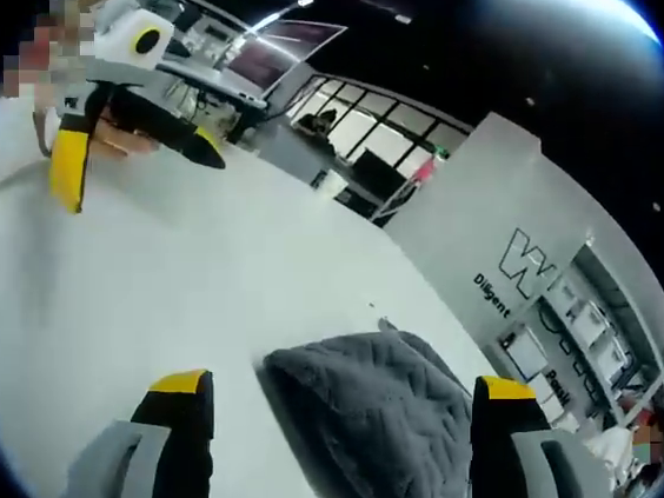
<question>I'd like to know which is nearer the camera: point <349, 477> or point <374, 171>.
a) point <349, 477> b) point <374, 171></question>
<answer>a) point <349, 477></answer>
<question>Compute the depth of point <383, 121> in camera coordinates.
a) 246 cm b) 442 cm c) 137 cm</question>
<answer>b) 442 cm</answer>
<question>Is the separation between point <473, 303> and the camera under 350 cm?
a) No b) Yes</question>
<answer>b) Yes</answer>
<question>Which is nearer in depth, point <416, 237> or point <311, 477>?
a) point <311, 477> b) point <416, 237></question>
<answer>a) point <311, 477></answer>
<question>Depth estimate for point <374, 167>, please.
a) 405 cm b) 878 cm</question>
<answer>a) 405 cm</answer>
